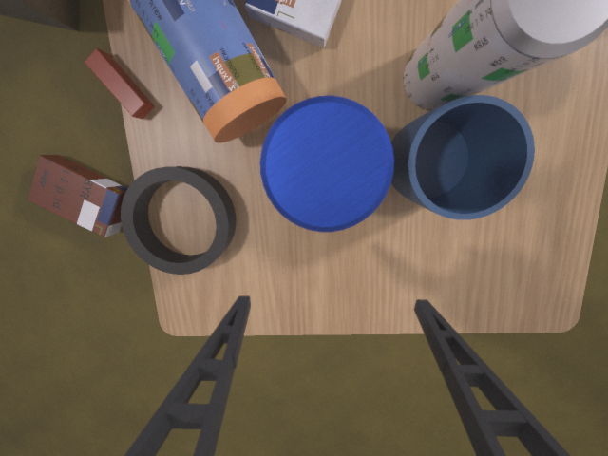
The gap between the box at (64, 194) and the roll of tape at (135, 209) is 0.6 cm.
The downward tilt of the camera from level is 77 deg.
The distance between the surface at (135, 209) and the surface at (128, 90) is 10.0 cm.
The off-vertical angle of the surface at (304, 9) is 90 deg.
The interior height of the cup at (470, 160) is 7.1 cm.
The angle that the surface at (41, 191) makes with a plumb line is 90 deg.
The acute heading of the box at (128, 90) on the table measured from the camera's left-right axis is 50 deg.
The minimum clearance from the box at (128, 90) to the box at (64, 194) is 6.6 cm.
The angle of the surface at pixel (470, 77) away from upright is 0 deg.
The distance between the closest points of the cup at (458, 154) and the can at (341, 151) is 1.7 cm.
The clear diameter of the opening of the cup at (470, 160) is 6.9 cm.
